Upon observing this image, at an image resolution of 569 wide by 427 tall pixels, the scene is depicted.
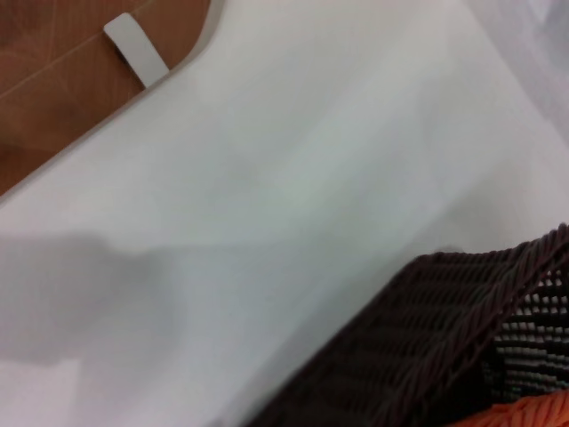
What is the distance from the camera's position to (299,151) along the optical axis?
0.30m

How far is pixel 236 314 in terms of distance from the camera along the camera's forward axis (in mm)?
286

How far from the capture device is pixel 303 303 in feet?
1.01

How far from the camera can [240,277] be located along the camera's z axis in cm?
28.7

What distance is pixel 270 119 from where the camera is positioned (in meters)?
0.29

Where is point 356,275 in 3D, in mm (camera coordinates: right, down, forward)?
(40, 37, 328)

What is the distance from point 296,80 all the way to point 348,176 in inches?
2.55

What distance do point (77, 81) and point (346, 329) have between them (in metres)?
0.90

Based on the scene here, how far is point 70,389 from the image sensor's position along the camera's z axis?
24.5 centimetres

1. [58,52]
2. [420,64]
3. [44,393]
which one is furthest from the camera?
[58,52]

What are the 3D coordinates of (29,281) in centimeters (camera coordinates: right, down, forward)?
(-11.3, 2.9, 23.6)

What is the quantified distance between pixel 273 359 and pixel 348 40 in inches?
7.42

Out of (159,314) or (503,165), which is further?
(503,165)

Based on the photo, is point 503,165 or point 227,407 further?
point 503,165

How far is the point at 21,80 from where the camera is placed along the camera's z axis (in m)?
0.97

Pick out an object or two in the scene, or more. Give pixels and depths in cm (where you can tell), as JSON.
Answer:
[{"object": "wooden floor", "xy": [53, 80], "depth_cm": 100.8}, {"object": "orange basket", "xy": [529, 412]}]

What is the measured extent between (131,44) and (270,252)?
0.91m

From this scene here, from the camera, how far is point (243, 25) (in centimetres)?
27.9
